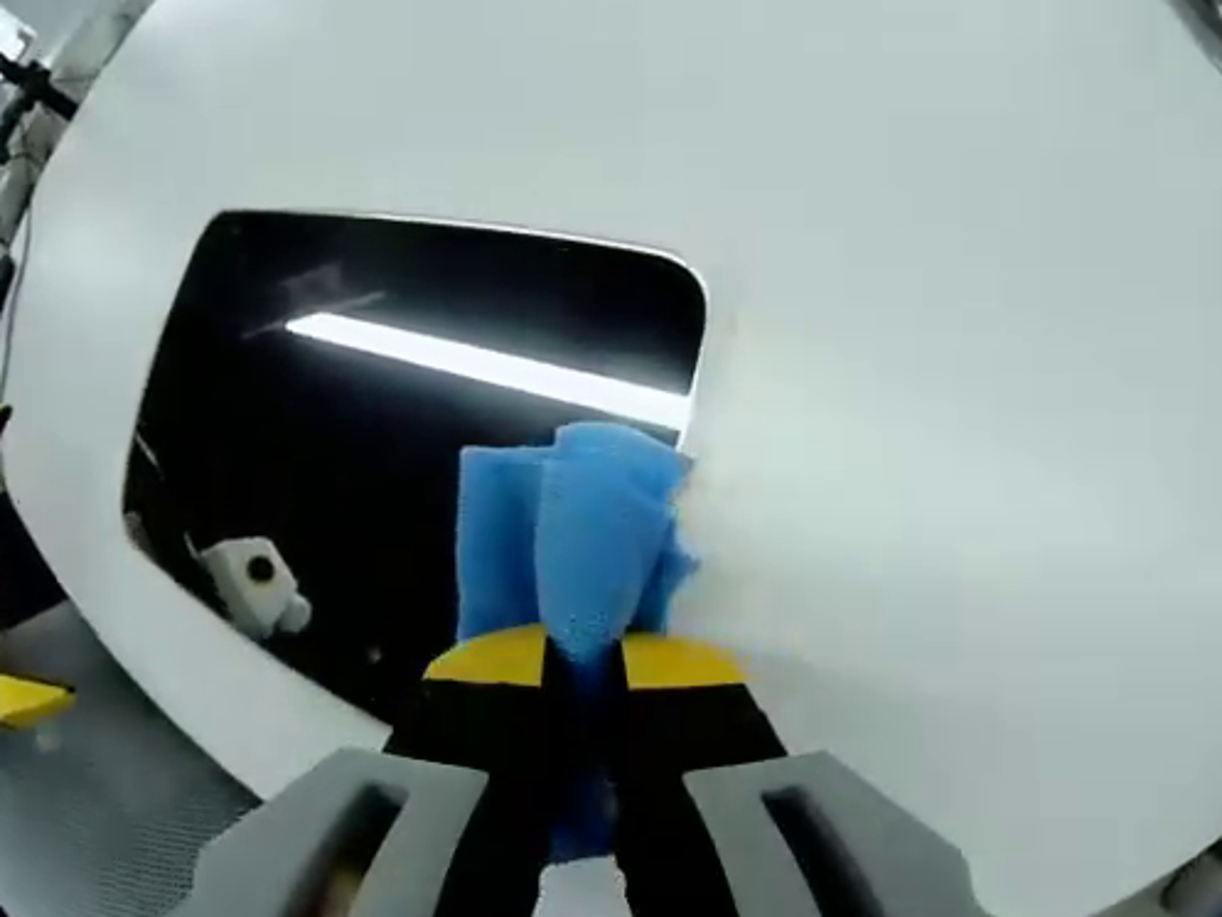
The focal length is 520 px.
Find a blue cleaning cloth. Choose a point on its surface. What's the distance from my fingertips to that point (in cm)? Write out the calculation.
Where the fingertips would meet: pixel (606, 608), depth ≈ 12.8 cm
Blue cleaning cloth: pixel (569, 547), depth ≈ 10.2 cm
Ahead = object depth - fingertip depth = 10.2 - 12.8 = -2.6 cm
Right of the fingertips ≈ -1.0 cm
Down from the fingertips ≈ -2.5 cm
Straight-line distance = sqrt(ahead^2 + right^2 + down^2) = sqrt((-2.6)^2 + (-1.0)^2 + (-2.5)^2) = 3.7 cm
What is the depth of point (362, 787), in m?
0.051
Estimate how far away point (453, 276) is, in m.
0.156
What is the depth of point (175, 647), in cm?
16.3
